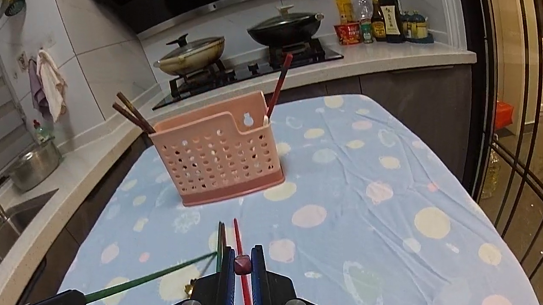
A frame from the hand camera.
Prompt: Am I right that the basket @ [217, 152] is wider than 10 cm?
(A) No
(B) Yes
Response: (B) Yes

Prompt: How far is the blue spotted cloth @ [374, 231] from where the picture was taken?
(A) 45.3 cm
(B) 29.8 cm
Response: (B) 29.8 cm

